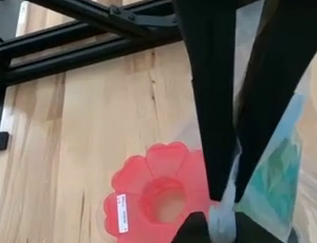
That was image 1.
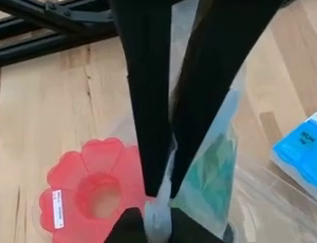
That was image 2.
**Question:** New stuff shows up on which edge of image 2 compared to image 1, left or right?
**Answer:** Right

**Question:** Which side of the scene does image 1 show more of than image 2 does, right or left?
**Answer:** Left

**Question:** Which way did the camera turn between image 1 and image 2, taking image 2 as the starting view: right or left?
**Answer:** Left

